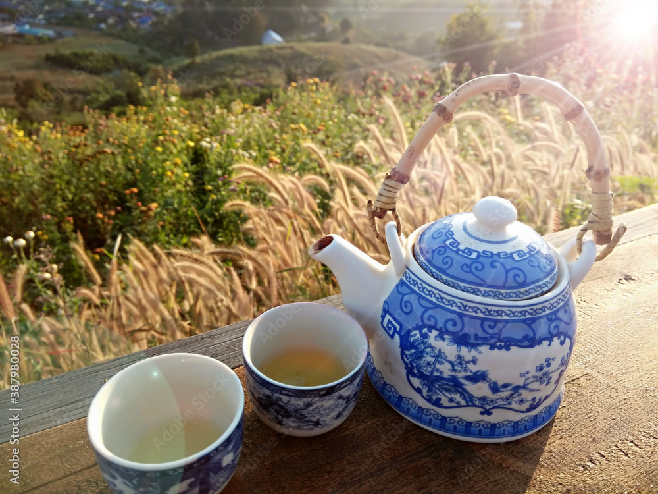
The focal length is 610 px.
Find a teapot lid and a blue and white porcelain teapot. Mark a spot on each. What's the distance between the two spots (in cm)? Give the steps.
Teapot lid: at (487, 253), depth ≈ 32.4 cm
Blue and white porcelain teapot: at (472, 295), depth ≈ 31.2 cm
Gap in the image plane ≈ 2.4 cm
Depth gap = 32.4 - 31.2 = 1.2 cm
Straight-line distance = √(gap in the image plane² + depth gap²) = √(2.4² + 1.2²) = 2.7 cm
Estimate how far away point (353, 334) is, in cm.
34.0
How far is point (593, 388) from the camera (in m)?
0.367
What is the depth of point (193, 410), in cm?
32.0
